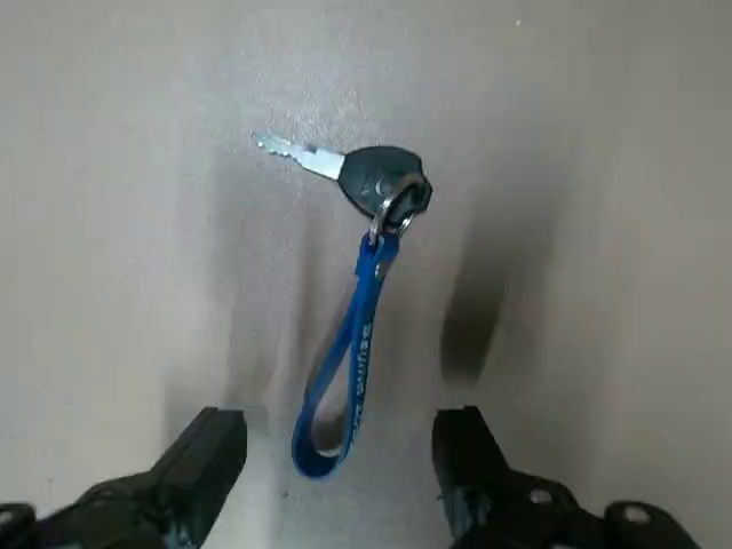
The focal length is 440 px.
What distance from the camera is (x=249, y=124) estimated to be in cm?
15.8

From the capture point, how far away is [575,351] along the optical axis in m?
0.175

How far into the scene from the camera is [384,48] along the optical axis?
15.6 cm

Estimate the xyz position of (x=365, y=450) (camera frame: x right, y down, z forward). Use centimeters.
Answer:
(-0.2, 6.9, 17.8)

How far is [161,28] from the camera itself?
0.500 feet

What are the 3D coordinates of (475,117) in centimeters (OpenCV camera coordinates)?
(3.8, -5.9, 16.0)

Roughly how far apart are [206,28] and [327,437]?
0.158m

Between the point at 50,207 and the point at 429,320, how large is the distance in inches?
5.75

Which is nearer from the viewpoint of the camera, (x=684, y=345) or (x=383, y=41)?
(x=383, y=41)

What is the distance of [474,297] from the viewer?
0.559ft

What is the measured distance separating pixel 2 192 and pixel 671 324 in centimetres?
25.8

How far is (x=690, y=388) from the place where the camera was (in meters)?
0.179

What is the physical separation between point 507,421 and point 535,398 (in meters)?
0.015

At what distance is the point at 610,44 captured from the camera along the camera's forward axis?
158 millimetres

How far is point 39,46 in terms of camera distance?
15.2 cm

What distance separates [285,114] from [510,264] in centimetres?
10.0

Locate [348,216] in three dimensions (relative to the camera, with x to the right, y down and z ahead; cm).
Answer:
(-0.8, -2.3, 16.4)

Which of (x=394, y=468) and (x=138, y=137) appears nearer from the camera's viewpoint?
(x=138, y=137)

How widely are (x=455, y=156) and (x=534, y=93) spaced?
36 mm

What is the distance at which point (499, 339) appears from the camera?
173 mm
